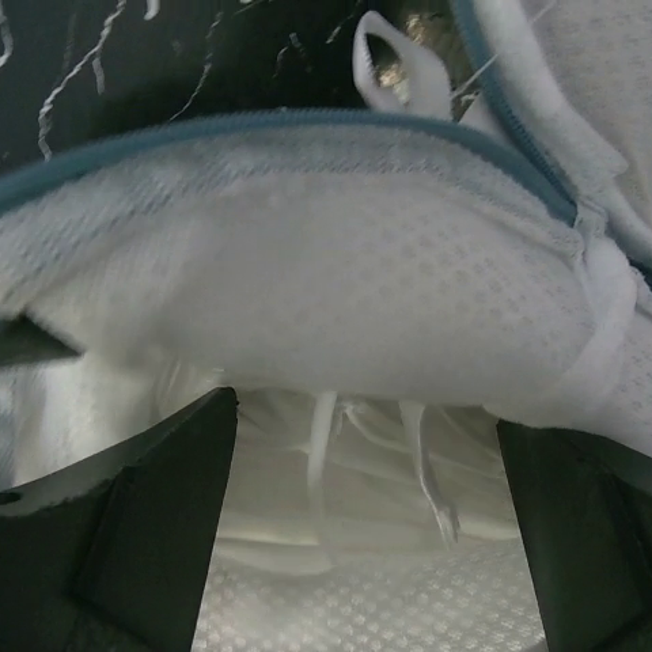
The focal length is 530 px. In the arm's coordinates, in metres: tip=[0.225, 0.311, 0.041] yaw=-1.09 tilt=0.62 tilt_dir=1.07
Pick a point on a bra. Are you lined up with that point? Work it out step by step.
Bra: pixel (325, 469)
Going straight down, the gripper lands at: (364, 401)
Error right in the image ≈ -0.005 m
Error up in the image ≈ -0.014 m
Image right, in the arm's axes = (cos(yaw), sin(yaw)) = (cos(-1.09), sin(-1.09)) = (0.462, -0.887)
Image up, in the arm's axes = (-sin(yaw), cos(yaw)) = (0.887, 0.462)
Move = error right × image right + error up × image up = -0.005 × (0.462, -0.887) + (-0.014) × (0.887, 0.462) = (-0.015, -0.002) m
New position = tip + move = (0.225, 0.311) + (-0.015, -0.002) = (0.210, 0.309) m
Length of the move = √((-0.015)² + (-0.002)²) = 0.015 m
Lined up (within 0.02 m)? 0.015 < 0.02, so yes
